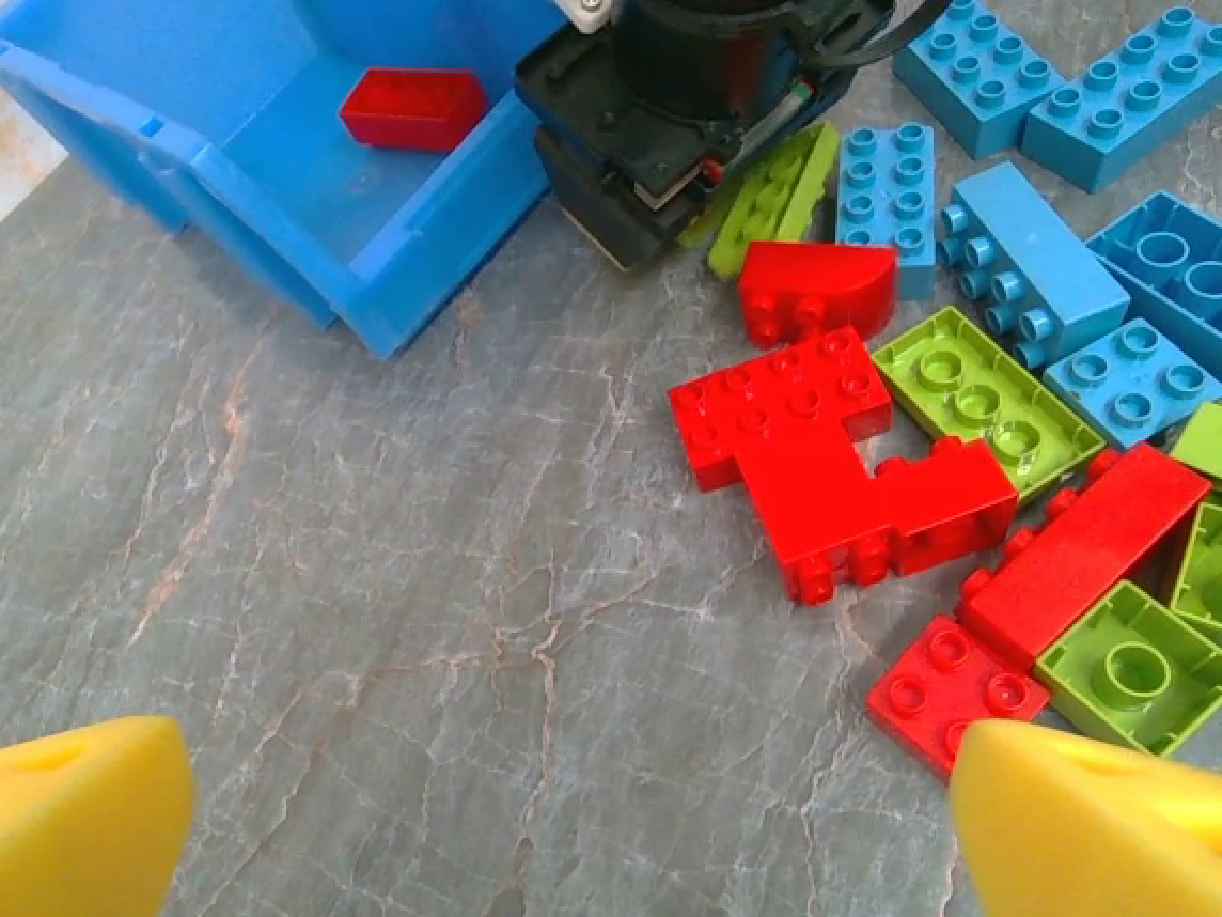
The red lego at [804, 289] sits 26.9 cm from the camera.
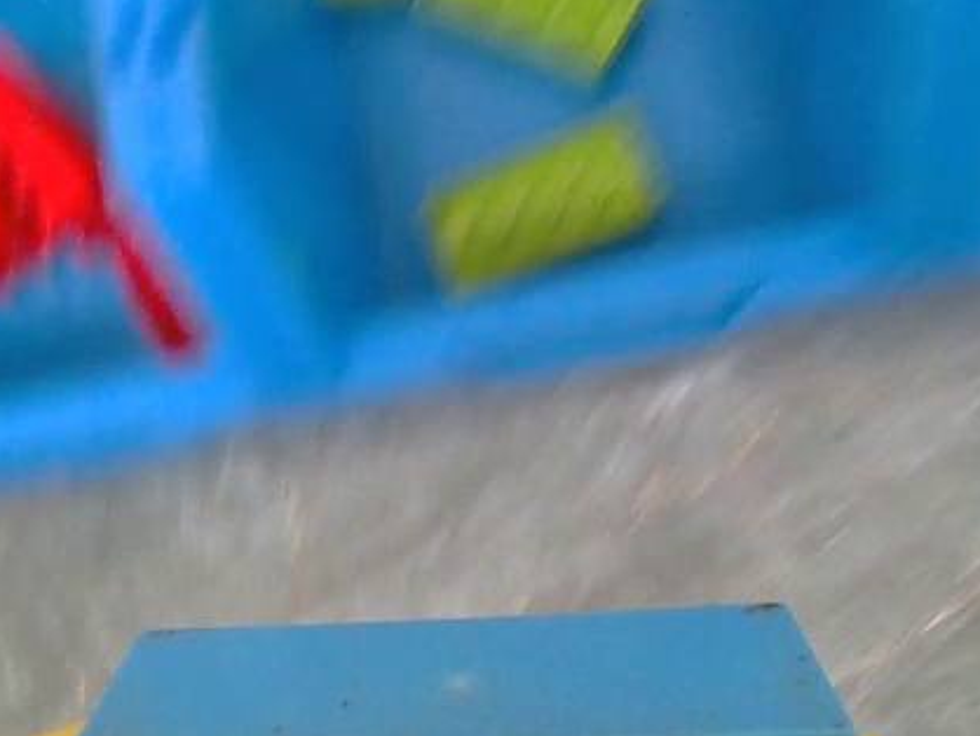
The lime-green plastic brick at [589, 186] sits 26.4 cm from the camera.
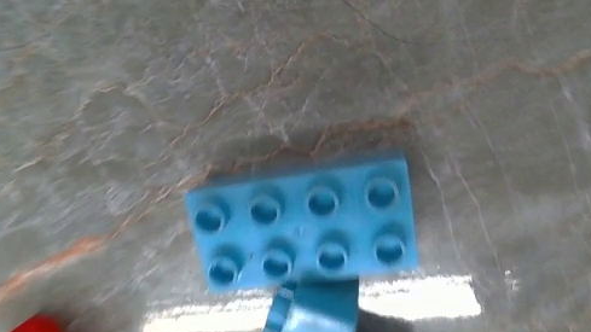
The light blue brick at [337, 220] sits 13.2 cm from the camera.
